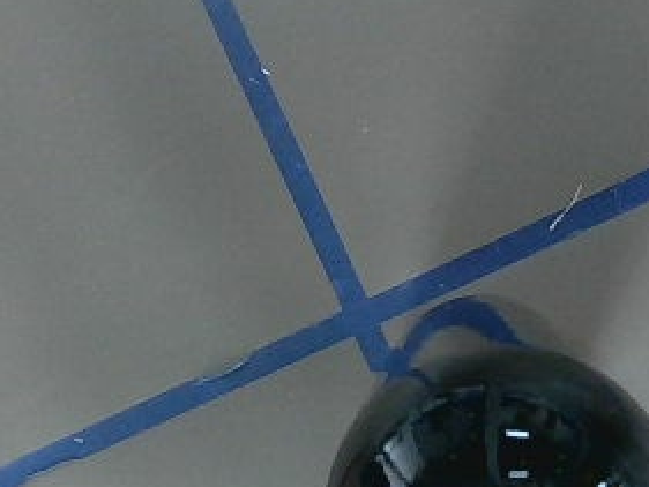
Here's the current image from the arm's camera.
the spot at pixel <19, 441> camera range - 42 cm
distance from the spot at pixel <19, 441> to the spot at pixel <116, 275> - 8 cm
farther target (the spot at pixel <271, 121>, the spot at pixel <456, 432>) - The spot at pixel <271, 121>
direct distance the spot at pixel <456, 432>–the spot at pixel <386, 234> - 19 cm
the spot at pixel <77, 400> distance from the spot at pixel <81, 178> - 8 cm
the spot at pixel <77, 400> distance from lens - 41 cm
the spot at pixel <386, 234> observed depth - 37 cm
